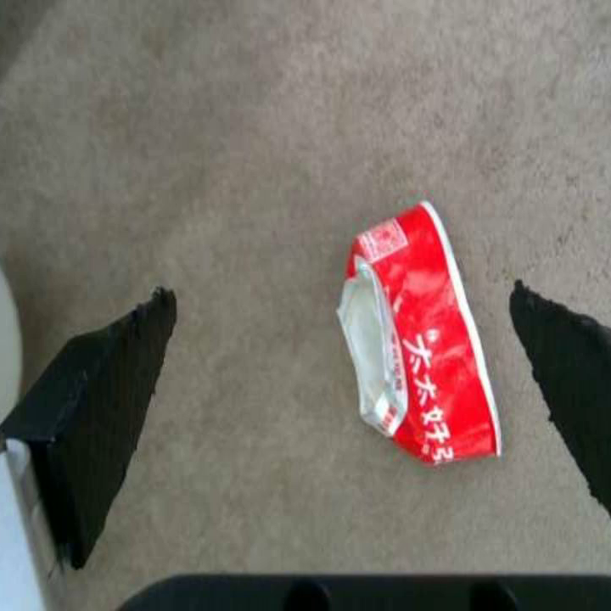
Query: Determine the physical width of the red-white snack packet. (Unit: cm)
Result: 10.3
